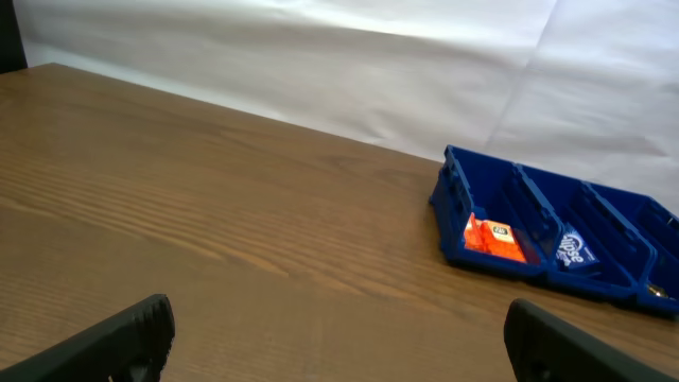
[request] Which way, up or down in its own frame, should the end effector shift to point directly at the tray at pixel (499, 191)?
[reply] down
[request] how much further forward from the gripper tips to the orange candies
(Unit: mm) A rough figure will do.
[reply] 263 millimetres
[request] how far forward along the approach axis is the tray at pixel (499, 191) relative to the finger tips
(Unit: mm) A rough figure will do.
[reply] 365 millimetres
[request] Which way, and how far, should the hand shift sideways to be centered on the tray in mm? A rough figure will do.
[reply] right 206 millimetres
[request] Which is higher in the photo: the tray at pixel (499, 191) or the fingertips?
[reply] the tray at pixel (499, 191)
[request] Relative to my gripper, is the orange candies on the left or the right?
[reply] right
